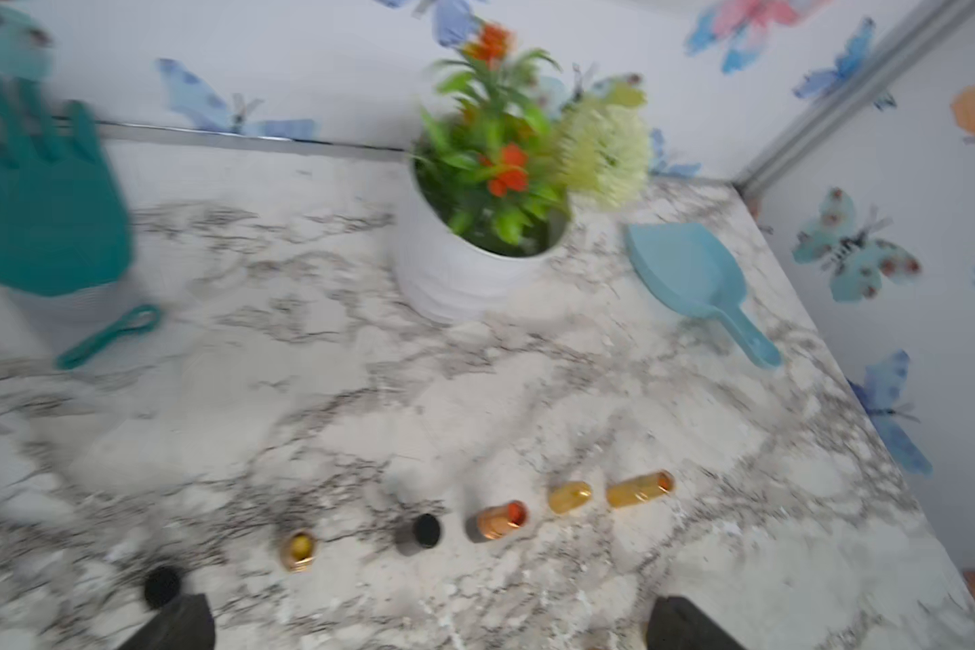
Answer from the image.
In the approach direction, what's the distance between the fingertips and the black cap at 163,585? Roughly 11.5 cm.
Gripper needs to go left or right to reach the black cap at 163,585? That's left.
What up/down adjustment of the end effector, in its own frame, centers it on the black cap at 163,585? It's 13.9 cm down in the gripper's frame.
